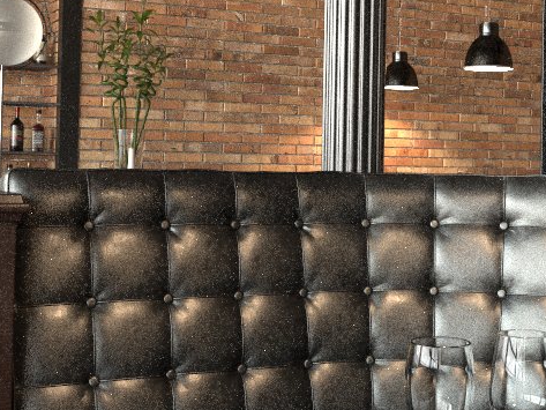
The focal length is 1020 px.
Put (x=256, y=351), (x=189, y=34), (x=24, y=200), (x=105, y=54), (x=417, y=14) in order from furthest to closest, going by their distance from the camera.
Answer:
1. (x=417, y=14)
2. (x=189, y=34)
3. (x=105, y=54)
4. (x=256, y=351)
5. (x=24, y=200)

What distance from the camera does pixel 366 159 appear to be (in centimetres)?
318

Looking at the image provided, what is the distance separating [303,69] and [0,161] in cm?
222

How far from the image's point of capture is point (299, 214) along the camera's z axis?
2620 millimetres

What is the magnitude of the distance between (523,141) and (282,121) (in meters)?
2.20

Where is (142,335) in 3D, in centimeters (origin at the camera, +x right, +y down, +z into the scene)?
(-29, 30, 240)

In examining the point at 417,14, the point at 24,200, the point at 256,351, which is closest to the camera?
the point at 24,200

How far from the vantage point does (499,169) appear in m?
8.26

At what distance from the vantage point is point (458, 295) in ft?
8.57

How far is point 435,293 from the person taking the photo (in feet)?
8.64

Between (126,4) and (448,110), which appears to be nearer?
(126,4)

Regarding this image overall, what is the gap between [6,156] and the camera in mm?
7094

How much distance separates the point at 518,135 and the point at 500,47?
9.35 ft

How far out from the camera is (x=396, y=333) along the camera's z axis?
2604mm

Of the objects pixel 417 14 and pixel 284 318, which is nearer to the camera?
pixel 284 318

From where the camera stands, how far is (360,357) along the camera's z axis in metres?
2.60

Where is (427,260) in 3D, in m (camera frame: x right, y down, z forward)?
(0.40, 0.14, 2.63)

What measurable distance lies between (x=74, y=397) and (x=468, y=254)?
1021 mm

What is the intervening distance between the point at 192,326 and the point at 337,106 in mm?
1023

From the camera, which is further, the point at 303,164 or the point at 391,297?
the point at 303,164

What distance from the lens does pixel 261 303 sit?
2.53 meters

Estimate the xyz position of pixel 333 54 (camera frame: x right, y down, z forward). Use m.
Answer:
(0.19, -0.47, 3.19)

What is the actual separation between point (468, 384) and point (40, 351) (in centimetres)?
112
